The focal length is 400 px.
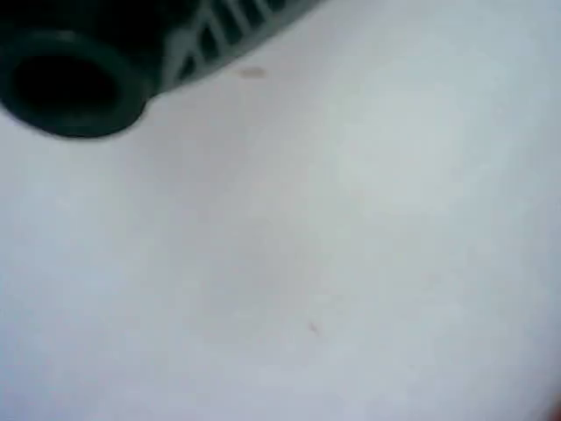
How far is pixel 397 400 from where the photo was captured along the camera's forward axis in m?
0.200

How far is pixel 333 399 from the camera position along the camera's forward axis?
20.0 centimetres

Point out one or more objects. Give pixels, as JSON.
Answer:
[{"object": "black sleeve", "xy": [75, 84]}]

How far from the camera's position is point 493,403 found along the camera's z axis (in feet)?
0.661

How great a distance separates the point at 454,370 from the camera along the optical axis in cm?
20.7
